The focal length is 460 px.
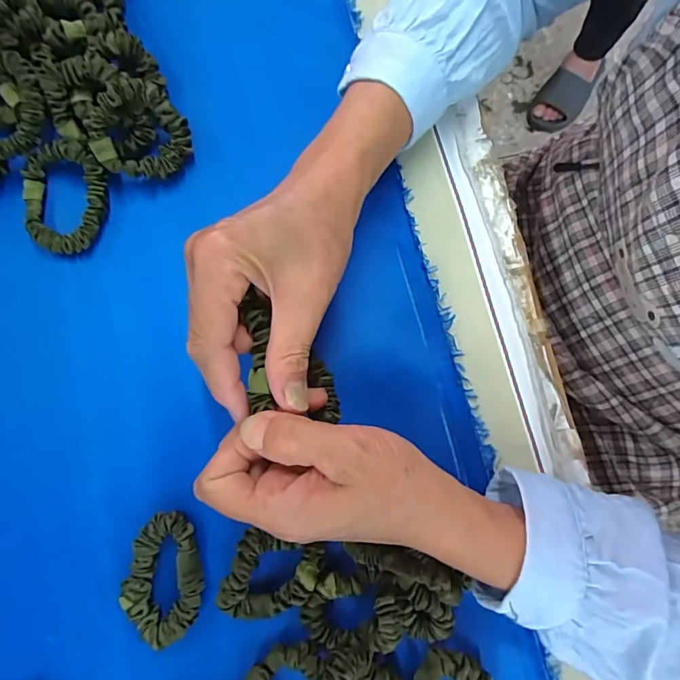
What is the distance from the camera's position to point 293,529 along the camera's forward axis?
8.35 inches

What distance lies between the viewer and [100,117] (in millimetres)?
305

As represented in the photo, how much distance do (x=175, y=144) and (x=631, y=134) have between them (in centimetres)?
28.4

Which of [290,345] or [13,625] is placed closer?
[290,345]

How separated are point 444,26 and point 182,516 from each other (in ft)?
1.10

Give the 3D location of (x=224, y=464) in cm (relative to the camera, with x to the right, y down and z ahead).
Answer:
(-5.6, 6.0, 22.5)

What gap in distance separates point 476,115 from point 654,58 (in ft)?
0.44

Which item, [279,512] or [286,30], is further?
[286,30]

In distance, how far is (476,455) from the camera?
0.30 meters

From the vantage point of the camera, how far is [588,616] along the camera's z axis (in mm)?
227

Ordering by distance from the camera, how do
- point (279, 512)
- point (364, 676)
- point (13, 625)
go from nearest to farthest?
1. point (279, 512)
2. point (364, 676)
3. point (13, 625)

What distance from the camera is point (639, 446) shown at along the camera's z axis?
0.37 m

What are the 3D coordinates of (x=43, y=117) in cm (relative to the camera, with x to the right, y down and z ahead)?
(-20.0, -15.0, 31.3)

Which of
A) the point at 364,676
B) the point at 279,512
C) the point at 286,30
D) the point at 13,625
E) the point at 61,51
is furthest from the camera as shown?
the point at 286,30

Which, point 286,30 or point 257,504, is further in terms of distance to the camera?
point 286,30

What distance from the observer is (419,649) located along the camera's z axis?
0.910ft

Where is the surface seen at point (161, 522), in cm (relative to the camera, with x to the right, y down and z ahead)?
(-11.1, 11.3, 28.7)

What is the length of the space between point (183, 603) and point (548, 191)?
41.0 centimetres

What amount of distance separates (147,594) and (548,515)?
235 mm

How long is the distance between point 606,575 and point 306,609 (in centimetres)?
16.6

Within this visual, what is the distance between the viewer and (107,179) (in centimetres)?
33.3

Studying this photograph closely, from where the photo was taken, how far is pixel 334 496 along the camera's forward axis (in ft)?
0.70

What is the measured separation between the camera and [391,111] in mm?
259
